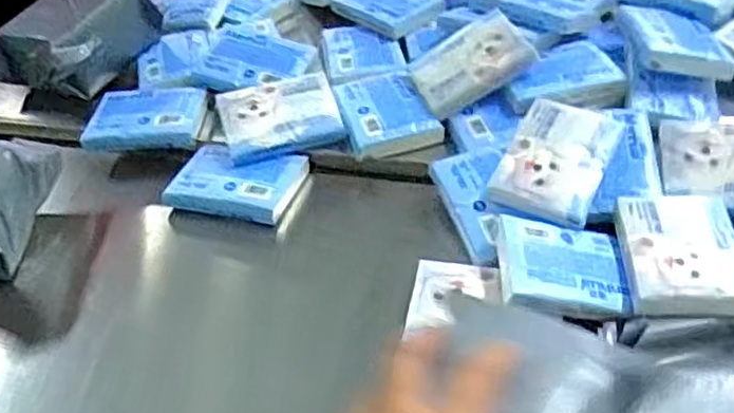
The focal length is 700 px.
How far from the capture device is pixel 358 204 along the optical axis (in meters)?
0.683

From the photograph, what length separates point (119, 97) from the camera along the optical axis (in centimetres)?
75.8

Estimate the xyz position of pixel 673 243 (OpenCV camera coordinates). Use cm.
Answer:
(23.3, 2.8, 52.7)

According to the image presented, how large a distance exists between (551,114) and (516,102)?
0.147ft

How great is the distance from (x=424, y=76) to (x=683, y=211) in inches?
11.24

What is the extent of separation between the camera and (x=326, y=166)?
2.331 ft

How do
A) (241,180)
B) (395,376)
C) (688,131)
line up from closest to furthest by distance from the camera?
1. (395,376)
2. (688,131)
3. (241,180)

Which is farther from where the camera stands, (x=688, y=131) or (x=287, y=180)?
(x=287, y=180)

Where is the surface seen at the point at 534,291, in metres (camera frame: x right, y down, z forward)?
(0.122, 0.061, 0.505)

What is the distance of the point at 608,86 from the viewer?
26.29 inches

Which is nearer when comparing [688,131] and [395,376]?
[395,376]

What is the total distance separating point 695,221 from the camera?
0.539m

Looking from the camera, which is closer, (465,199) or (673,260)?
(673,260)

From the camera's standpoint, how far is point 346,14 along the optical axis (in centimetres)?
84.3

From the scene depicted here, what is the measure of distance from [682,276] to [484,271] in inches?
5.76

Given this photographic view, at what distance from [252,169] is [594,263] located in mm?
324

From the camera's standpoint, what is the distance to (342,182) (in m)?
0.710

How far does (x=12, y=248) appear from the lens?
2.038ft

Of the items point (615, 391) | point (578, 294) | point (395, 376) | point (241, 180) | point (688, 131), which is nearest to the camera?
point (395, 376)

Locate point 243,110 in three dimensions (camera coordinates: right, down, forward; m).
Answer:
(-0.123, -0.096, 0.701)

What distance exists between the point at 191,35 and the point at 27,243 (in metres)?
0.327

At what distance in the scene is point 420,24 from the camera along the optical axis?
0.800 m

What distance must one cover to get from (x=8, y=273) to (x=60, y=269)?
79 millimetres
